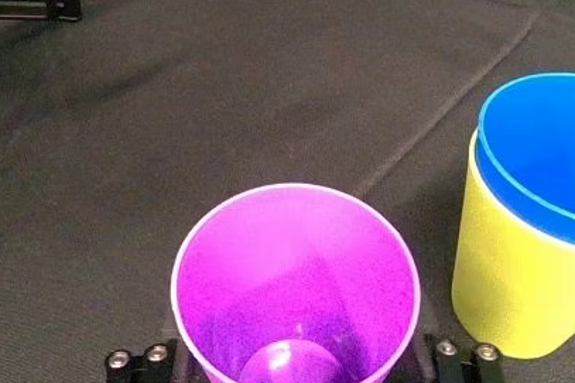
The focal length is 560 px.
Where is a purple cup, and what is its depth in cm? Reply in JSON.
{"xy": [294, 281], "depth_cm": 19.1}
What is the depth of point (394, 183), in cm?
27.2
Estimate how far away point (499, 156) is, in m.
0.19
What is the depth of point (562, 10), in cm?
37.4
